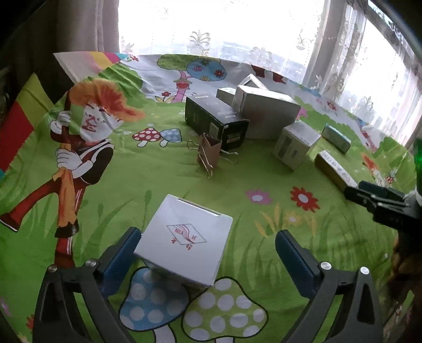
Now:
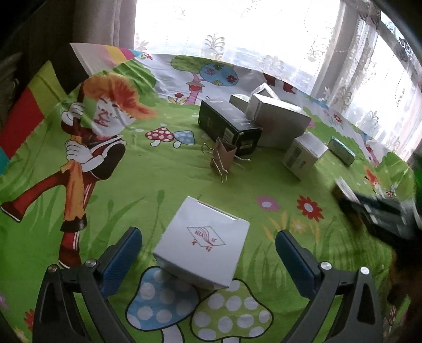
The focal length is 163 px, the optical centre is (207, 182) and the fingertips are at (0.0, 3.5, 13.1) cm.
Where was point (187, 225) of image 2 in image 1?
[167, 223]
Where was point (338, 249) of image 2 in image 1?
[337, 240]
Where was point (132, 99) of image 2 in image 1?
[119, 102]
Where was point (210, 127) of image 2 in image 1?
[196, 123]
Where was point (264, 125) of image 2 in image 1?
[251, 117]
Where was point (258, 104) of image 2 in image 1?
[243, 95]
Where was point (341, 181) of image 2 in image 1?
[339, 169]
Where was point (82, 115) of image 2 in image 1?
[70, 123]
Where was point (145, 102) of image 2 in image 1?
[132, 104]
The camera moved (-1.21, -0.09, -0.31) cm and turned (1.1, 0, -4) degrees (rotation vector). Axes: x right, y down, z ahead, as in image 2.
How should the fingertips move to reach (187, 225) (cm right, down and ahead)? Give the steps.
In image 1: (167, 223)
Lens distortion: small
Corrected for the turn = (167, 223) rotated by (-1.1, 0, 4) degrees = (164, 223)
Disparity in x = 164 − 187 = -23 px
Pixels from centre = 164 − 207 = -43 px
Depth = (focal length × move right − pixels from centre × move ahead) / disparity = (163 × (-1.21) − (-43) × (-0.31)) / (-23) = (-197.23 − 13.33) / (-23) = -210.56 / (-23) = 9.2 cm
Right of the camera = (x − centre x) × depth / focal length = (187 − 207) × 9.2 / 163 = -1.1 cm
Down from the camera = (y − centre y) × depth / focal length = (225 − 182) × 9.2 / 163 = 2.4 cm
Offset = (right, down, depth) − fingertips = (-1.1, 2.4, 9.2) − (0.0, 3.5, 13.1) = (-1.1, -1.1, -3.9) cm
Is that point where the fingertips would close? no
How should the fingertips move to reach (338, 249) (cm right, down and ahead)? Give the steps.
In image 1: (337, 240)
Lens distortion: too large to triangulate
Depth by eye ≈ 12.8 cm
Right of the camera ≈ 14.9 cm
Down from the camera ≈ 7.7 cm
Offset = (right, down, depth) − fingertips = (14.9, 7.7, 12.8) − (0.0, 3.5, 13.1) = (14.9, 4.2, -0.3) cm
Is that point where the fingertips would close? no
